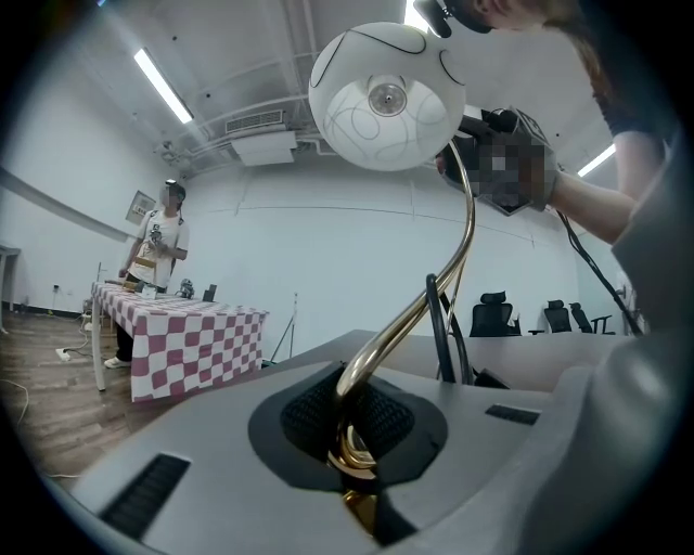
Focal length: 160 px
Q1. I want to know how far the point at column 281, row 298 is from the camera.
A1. 185.4 centimeters.

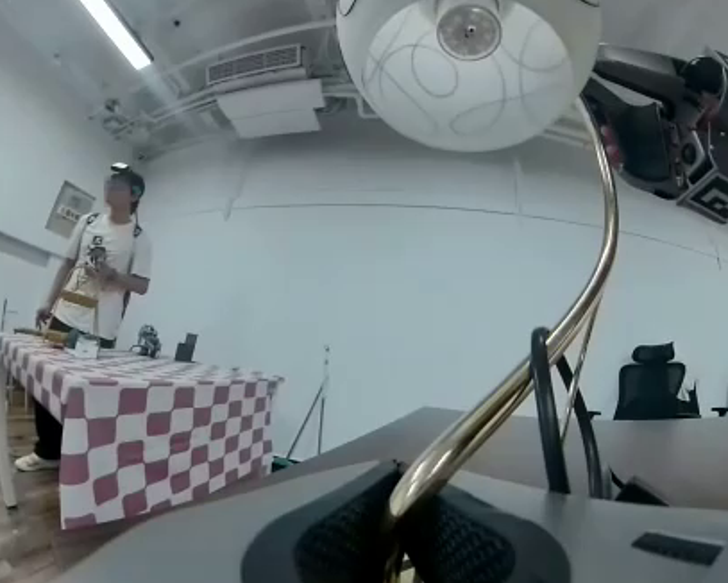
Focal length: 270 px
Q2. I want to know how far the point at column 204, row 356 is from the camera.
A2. 207.2 centimeters.

